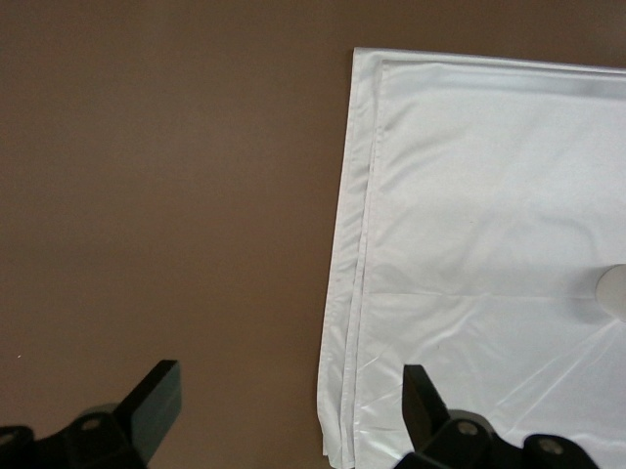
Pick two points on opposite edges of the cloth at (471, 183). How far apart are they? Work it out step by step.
Physical size ~ 57.3 cm
Endpoints: (471, 57), (471, 410)
Size in pixels = 410 - 57 = 353 px
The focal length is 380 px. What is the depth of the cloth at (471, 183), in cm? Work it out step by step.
Depth = focal length * physical size / size in pixels = 380 * 57.3 / 353 = 61.7 cm
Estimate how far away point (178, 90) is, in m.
0.569
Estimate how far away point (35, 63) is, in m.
0.565
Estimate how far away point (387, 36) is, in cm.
55.0
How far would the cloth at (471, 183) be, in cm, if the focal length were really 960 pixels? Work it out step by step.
Depth = focal length * physical size / size in pixels = 960 * 57.3 / 353 = 155.8 cm
